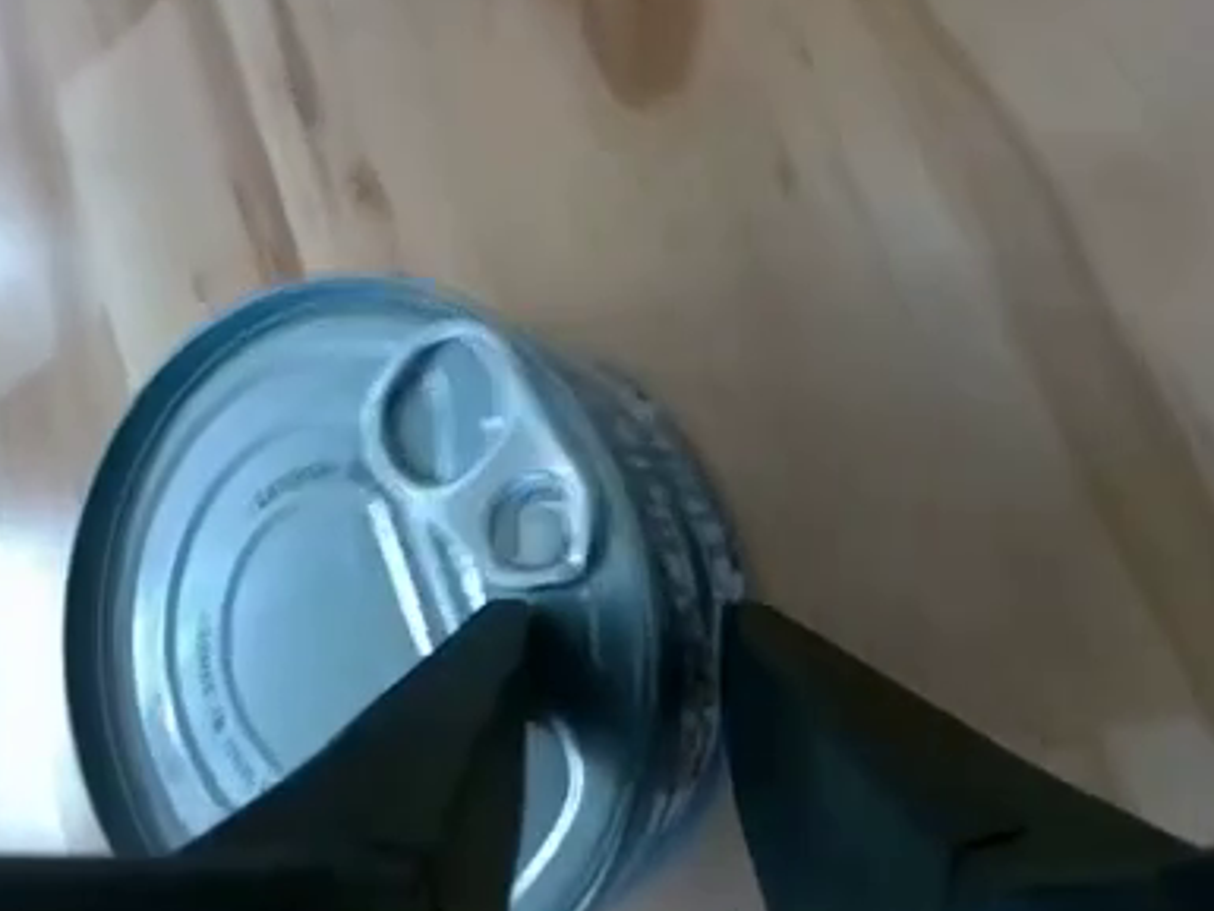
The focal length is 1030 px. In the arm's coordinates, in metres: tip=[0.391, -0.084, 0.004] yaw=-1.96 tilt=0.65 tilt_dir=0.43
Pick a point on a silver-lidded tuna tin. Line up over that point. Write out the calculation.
Silver-lidded tuna tin: at (379, 609)
Where the gripper would land: (637, 655)
Offset right in the picture ≈ -0.028 m
Offset up in the picture ≈ 0.005 m
Picture right, in the arm's axes = (cos(yaw), sin(yaw)) = (cos(-1.96), sin(-1.96)) = (-0.379, -0.925)
Picture up, in the arm's axes = (-sin(yaw), cos(yaw)) = (0.925, -0.379)
Move = offset right * picture right + offset up * picture up = -0.028 * (-0.379, -0.925) + 0.005 * (0.925, -0.379) = (0.015, 0.024) m
New position = tip + move = (0.391, -0.084) + (0.015, 0.024) = (0.406, -0.060) m
Distance to move = sqrt(0.015^2 + 0.024^2) = 0.028 m
Already lined up (within 0.02 m)? 0.028 >= 0.02, so no
